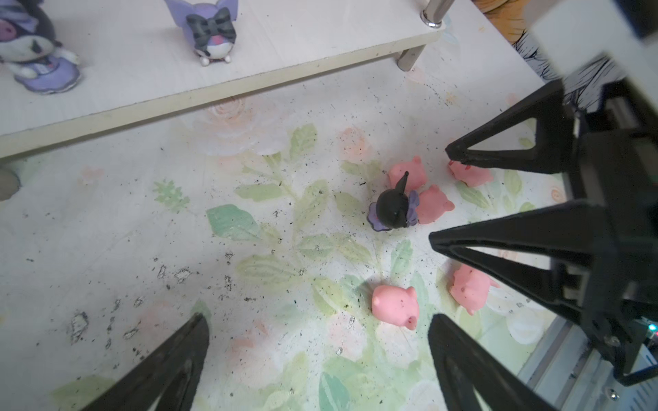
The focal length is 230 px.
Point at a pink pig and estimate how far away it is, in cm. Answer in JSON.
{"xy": [396, 310], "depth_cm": 20.0}
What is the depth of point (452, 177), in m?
0.30
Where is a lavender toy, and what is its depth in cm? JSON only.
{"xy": [204, 20], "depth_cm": 15.6}
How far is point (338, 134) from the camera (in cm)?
28.2
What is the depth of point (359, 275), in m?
0.23
